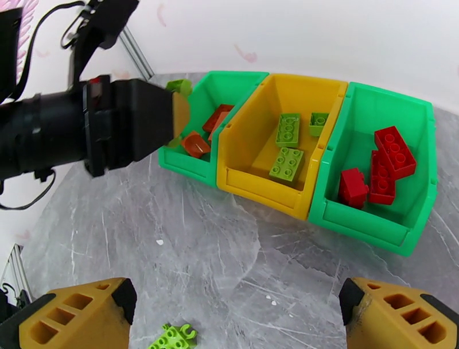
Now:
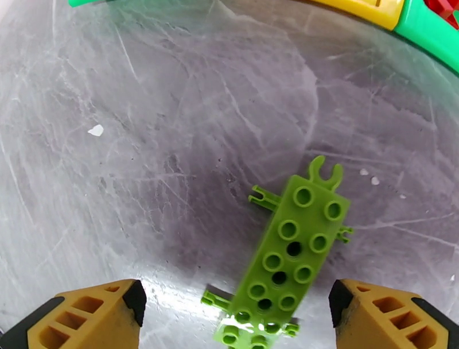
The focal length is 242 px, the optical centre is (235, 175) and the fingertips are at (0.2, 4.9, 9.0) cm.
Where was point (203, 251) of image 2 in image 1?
[184, 308]
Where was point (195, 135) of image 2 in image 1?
[199, 260]
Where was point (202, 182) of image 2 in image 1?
[195, 280]
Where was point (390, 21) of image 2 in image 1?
[301, 216]
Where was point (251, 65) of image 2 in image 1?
[232, 235]
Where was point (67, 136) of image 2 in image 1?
[145, 238]
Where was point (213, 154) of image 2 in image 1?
[203, 270]
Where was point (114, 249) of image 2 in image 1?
[148, 294]
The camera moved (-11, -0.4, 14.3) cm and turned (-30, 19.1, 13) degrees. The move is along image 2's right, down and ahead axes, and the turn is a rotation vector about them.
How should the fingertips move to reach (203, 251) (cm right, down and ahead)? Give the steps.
Same point in image 1: (184, 308)
Lens distortion: small
With the camera's turn undone = (184, 308) rotated by (30, -19.1, -13) degrees = (122, 192)
Parallax in x = 122 − 203 = -81 px
Pixels from centre = 122 − 235 = -113 px
Depth = (focal length × move right − pixels from centre × move ahead) ÷ parallax = (242 × (-11) − (-113) × 14.3) ÷ (-81) = (-2662 − (-1615.9)) ÷ (-81) = -1046.1 ÷ (-81) = 12.9 cm
Right of the camera ≈ -1.7 cm
Down from the camera ≈ 4.2 cm
Offset = (right, down, depth) − fingertips = (-1.7, 4.2, 12.9) − (0.2, 4.9, 9.0) = (-1.9, -0.7, 3.9) cm
Would closing now pinch that exact spot? no
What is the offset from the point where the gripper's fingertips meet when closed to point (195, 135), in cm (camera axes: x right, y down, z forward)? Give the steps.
Same point in image 1: (199, 260)
Lens distortion: small
With the camera's turn undone = (199, 260) rotated by (30, -19.1, -13) degrees = (119, 147)
Parallax in x = 119 − 195 = -76 px
Pixels from centre = 119 − 235 = -116 px
Depth = (focal length × move right − pixels from centre × move ahead) ÷ parallax = (242 × (-11) − (-116) × 14.3) ÷ (-76) = (-2662 − (-1658.8)) ÷ (-76) = -1003.2 ÷ (-76) = 13.2 cm
Right of the camera = (x − centre x) × depth ÷ focal length = (195 − 235) × 13.2 ÷ 242 = -2.2 cm
Down from the camera = (y − centre y) × depth ÷ focal length = (135 − 175) × 13.2 ÷ 242 = -2.2 cm
Offset = (right, down, depth) − fingertips = (-2.2, -2.2, 13.2) − (0.2, 4.9, 9.0) = (-2.4, -7.1, 4.2) cm
Would closing now pinch that exact spot? no
